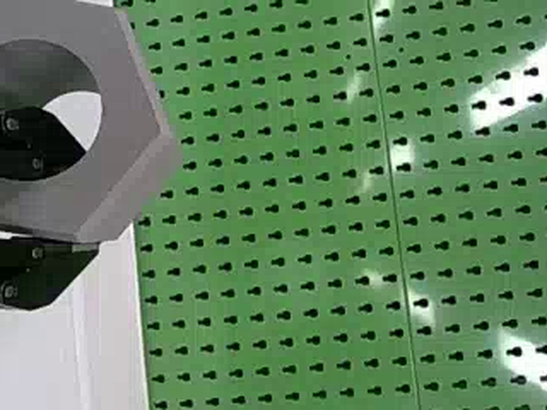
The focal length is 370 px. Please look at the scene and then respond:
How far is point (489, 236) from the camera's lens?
68.1 centimetres

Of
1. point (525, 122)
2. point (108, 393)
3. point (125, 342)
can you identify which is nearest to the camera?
point (108, 393)

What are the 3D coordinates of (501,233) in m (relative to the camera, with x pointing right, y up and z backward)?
(0.403, -0.050, -0.681)

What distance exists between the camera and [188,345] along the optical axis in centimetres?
67.5

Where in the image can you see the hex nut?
[130, 128]

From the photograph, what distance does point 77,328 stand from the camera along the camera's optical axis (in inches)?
18.57

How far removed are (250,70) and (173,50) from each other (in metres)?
0.161

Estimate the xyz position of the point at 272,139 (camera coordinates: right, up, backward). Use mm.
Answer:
(-3, 125, -707)

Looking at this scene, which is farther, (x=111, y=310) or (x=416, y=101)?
(x=416, y=101)

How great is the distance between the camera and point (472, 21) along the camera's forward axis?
71.6cm

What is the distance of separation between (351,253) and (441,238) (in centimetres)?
16.1

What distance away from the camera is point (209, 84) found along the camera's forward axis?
0.720 m

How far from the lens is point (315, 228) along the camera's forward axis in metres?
0.689

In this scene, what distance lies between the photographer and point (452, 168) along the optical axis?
0.695 metres

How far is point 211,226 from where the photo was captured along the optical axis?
2.279ft

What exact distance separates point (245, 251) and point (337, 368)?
0.875 feet

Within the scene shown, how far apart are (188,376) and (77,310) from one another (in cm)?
30.1

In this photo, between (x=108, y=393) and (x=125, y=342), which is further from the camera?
(x=125, y=342)
